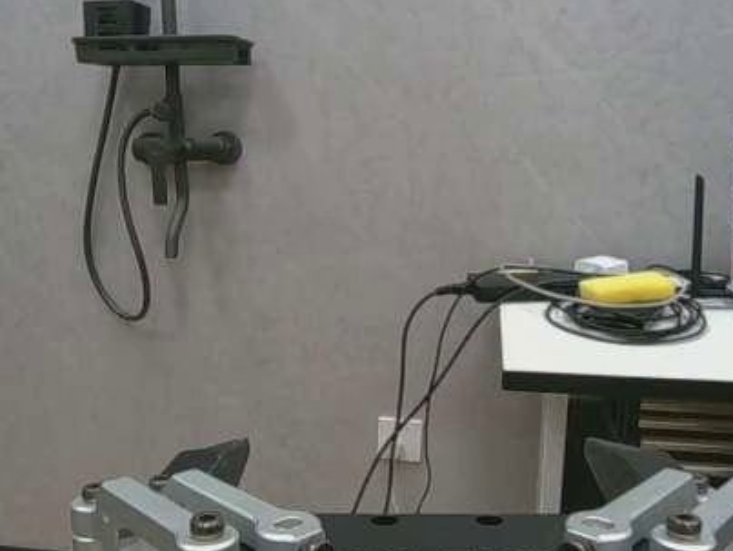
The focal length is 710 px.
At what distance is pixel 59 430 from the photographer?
1.477m

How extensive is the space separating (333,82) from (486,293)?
1.559 feet

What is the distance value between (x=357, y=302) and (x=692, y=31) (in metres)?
0.715

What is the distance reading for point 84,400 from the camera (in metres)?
1.451

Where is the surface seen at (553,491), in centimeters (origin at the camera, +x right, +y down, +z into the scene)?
(28.3, 32.7, 105.9)

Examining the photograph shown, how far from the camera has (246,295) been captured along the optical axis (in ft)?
4.399

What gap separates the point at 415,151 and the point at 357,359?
1.303 feet

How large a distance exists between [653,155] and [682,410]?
0.517 meters

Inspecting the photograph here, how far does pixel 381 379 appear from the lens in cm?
133.4

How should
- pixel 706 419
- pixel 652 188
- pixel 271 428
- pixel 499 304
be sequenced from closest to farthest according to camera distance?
pixel 706 419
pixel 499 304
pixel 652 188
pixel 271 428

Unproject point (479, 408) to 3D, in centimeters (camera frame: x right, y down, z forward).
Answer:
(20.9, 24.6, 130.8)

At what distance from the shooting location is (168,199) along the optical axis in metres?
1.311

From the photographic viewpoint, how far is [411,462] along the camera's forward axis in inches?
53.33

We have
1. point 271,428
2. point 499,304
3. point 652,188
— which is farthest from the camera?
point 271,428

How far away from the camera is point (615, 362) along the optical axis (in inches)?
30.25

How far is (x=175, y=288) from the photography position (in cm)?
136.1

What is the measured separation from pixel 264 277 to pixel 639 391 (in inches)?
30.20

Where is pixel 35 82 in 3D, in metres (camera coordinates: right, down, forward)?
(-0.603, -0.352, 1.313)

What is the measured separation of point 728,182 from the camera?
1.157 m

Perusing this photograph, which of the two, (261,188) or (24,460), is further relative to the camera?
(24,460)

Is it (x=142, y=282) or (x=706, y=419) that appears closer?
(x=706, y=419)

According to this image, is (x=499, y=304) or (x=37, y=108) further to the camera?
(x=37, y=108)

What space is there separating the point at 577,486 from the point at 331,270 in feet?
1.833
